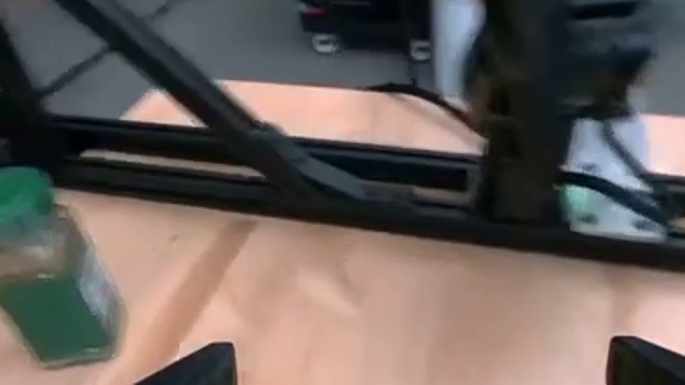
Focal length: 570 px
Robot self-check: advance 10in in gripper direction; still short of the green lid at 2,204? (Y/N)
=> N
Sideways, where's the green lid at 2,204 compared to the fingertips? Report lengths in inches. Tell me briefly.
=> Best guess: 6.8in left.
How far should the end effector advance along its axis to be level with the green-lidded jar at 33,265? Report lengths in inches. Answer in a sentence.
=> I'd say 6.0in.
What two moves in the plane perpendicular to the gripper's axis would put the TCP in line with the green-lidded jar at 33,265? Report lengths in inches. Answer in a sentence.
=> Shift 6.5in left and 1.4in down.
